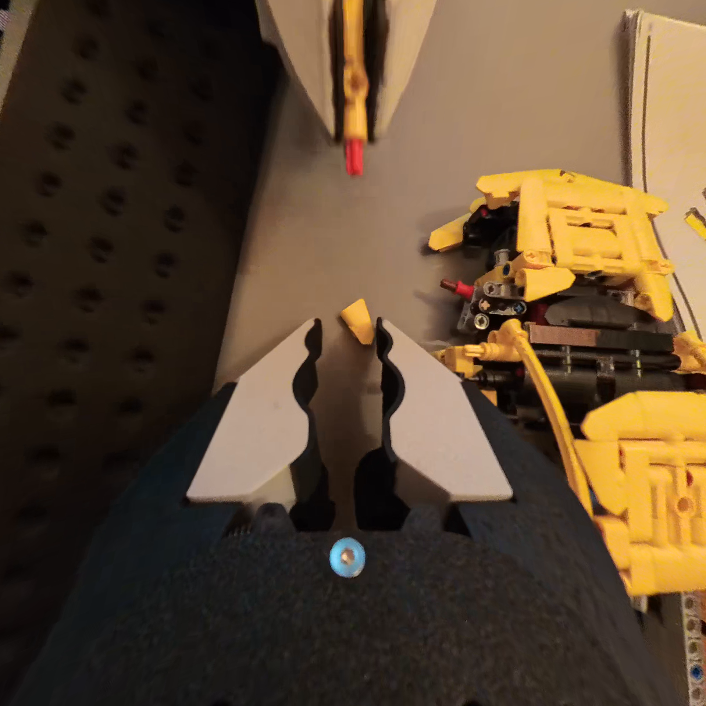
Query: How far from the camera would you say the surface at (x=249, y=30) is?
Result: approx. 148 millimeters
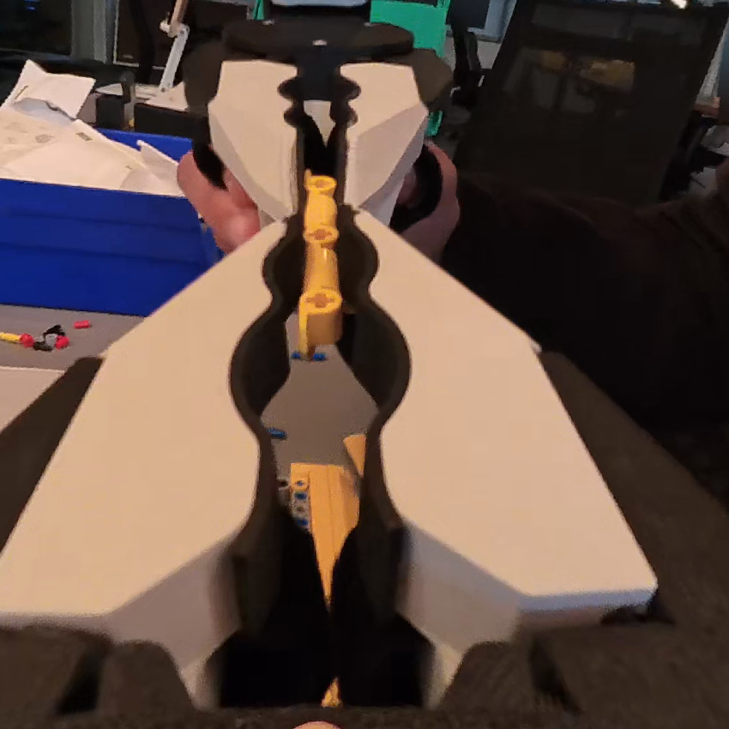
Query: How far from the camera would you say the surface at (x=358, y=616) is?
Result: approx. 243 millimeters
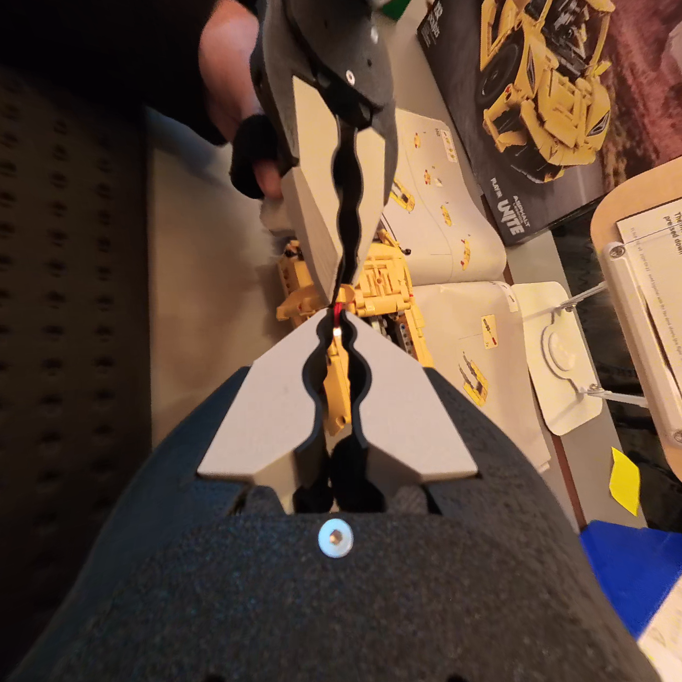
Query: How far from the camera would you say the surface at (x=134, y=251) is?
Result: approx. 214 millimeters
